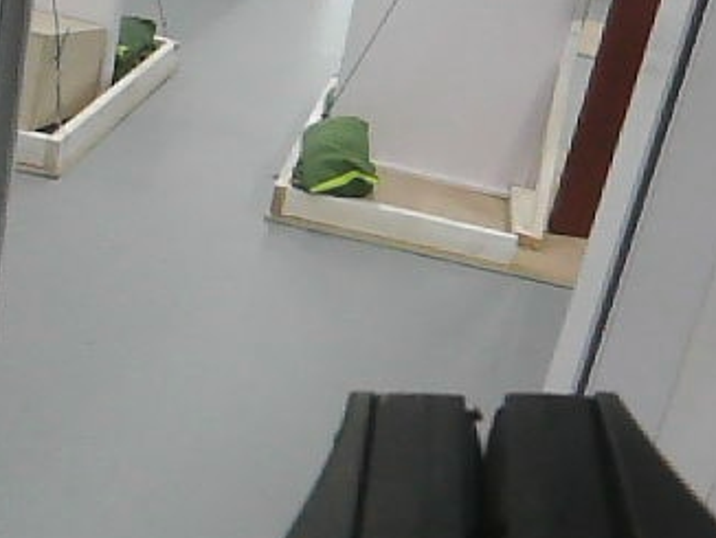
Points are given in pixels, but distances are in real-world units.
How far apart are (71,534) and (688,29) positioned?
4.532 feet

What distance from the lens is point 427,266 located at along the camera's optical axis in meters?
2.579

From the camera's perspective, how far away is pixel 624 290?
41.8 cm

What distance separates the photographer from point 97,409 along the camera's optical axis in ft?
6.086

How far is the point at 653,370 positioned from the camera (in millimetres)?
431

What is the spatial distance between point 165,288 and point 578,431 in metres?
2.198

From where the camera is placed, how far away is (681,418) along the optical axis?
440 mm

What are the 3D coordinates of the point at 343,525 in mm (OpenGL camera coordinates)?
(-1, -21, -93)

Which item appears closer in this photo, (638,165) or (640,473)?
(640,473)

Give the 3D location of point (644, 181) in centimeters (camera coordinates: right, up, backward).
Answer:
(11.0, 3.4, -41.2)

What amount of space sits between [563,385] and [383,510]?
0.421 m

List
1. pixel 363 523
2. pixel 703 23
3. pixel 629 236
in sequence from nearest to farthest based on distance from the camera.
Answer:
pixel 363 523, pixel 703 23, pixel 629 236

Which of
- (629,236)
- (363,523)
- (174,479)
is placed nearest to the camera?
(363,523)

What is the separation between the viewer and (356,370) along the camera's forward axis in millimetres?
2115

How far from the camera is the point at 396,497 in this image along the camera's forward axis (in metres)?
0.096

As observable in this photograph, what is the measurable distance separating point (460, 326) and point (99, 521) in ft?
3.128

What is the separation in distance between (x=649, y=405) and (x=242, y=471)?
139.5 centimetres

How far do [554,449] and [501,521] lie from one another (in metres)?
0.011

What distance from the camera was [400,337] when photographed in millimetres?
2258

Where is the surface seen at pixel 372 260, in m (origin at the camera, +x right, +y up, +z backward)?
(0.028, 0.021, -2.563)

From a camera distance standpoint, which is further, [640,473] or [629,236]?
[629,236]

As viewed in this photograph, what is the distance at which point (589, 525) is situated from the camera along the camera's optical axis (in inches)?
3.55
